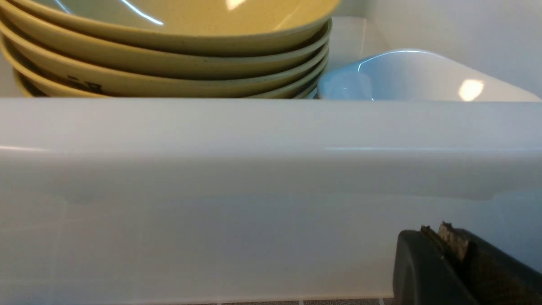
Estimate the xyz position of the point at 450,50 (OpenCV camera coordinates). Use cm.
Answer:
(17.3, -9.9, 39.4)

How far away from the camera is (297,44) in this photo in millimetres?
229

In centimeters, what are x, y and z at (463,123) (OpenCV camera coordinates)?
(6.3, -1.0, 13.4)

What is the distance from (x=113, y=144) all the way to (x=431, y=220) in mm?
130

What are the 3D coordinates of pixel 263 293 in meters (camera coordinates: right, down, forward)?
(-0.004, 0.082, 0.237)

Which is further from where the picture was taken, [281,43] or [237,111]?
[281,43]

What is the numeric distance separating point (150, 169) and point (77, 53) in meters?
0.12

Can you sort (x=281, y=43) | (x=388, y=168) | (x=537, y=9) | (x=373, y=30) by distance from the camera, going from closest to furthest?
(x=388, y=168) < (x=281, y=43) < (x=537, y=9) < (x=373, y=30)

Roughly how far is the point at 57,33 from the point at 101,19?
0.12 m

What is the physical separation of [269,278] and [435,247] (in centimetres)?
13.6

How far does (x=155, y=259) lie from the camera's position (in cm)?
19.5

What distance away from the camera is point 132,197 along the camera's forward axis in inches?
5.33

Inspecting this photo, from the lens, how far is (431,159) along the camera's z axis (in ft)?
0.41

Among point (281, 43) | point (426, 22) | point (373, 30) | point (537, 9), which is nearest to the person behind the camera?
point (281, 43)

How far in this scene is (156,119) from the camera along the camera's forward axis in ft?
0.43

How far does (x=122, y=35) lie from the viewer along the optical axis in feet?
0.64

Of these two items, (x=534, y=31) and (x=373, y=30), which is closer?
(x=534, y=31)

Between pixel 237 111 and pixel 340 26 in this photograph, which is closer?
pixel 237 111

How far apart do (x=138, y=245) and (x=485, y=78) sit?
24.3 centimetres

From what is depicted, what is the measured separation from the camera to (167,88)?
213 mm

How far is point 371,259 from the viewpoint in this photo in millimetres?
205

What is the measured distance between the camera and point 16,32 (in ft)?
0.72

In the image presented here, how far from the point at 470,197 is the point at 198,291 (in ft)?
0.51
